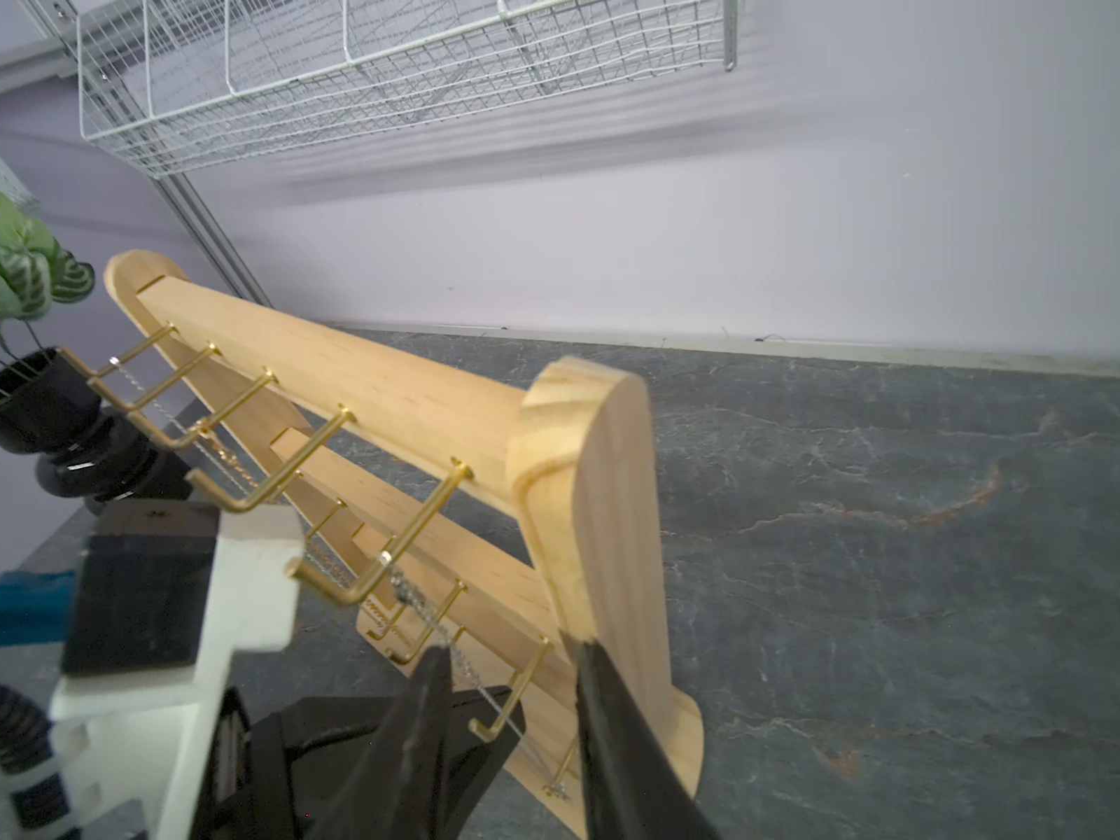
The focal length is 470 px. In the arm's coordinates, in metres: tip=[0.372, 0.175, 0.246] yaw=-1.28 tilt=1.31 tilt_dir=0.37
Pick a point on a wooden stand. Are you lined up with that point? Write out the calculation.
Wooden stand: pixel (549, 450)
Going straight down, the gripper lands: below the picture
Offset right in the picture ~ 0.019 m
Offset up in the picture ~ 0.009 m
Picture right, in the arm's axes = (cos(yaw), sin(yaw)) = (cos(-1.28), sin(-1.28)) = (0.287, -0.958)
Picture up, in the arm's axes = (-sin(yaw), cos(yaw)) = (0.958, 0.287)
Move = offset right * picture right + offset up * picture up = 0.019 * (0.287, -0.958) + 0.009 * (0.958, 0.287) = (0.014, -0.016) m
Target = tip + move = (0.372, 0.175) + (0.014, -0.016) = (0.386, 0.159) m
Distance to move = sqrt(0.014**2 + (-0.016)**2) = 0.021 m
Lined up (within 0.02 m)? 0.021 >= 0.02, so no
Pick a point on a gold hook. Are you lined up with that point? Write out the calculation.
Gold hook: pixel (274, 485)
Going straight down, the gripper lands: below the picture
Offset right in the picture ~ -0.048 m
Offset up in the picture ~ 0.032 m
Picture right, in the arm's axes = (cos(yaw), sin(yaw)) = (cos(-1.28), sin(-1.28)) = (0.287, -0.958)
Picture up, in the arm's axes = (-sin(yaw), cos(yaw)) = (0.958, 0.287)
Move = offset right * picture right + offset up * picture up = -0.048 * (0.287, -0.958) + 0.032 * (0.958, 0.287) = (0.017, 0.055) m
Target = tip + move = (0.372, 0.175) + (0.017, 0.055) = (0.389, 0.230) m
Distance to move = sqrt(0.017**2 + 0.055**2) = 0.058 m
Lined up (within 0.02 m)? 0.058 >= 0.02, so no
